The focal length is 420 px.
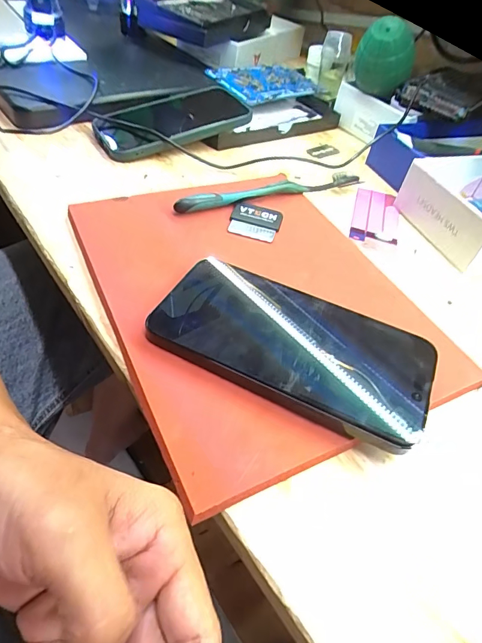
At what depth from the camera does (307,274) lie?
29.3cm

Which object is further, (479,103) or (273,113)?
(273,113)

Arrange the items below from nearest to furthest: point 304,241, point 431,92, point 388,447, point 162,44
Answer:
point 388,447 → point 304,241 → point 431,92 → point 162,44

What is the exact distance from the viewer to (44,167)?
362mm

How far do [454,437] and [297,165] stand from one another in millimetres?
265

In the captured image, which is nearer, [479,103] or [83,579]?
[83,579]

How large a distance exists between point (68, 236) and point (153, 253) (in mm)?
65

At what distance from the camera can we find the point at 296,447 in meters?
0.21

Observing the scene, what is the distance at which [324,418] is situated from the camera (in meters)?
0.21

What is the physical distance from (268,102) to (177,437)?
42.4cm

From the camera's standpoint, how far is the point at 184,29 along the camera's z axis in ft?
1.49

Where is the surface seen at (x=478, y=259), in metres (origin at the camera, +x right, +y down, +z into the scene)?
(0.183, -0.048, 0.321)

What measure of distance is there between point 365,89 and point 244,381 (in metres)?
0.37

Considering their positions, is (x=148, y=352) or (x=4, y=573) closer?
(x=4, y=573)

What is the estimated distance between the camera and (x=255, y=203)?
34.2cm

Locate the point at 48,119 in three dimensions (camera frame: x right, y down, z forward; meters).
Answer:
(-0.180, -0.189, 0.390)

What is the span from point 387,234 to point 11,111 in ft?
1.19

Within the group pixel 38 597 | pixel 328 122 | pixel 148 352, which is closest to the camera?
pixel 38 597

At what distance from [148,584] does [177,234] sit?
222 mm

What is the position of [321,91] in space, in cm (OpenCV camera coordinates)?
(9.8, -28.1, 50.8)

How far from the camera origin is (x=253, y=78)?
0.49 meters

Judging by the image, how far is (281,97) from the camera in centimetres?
49.5

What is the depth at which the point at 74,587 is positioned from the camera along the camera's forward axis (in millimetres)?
129
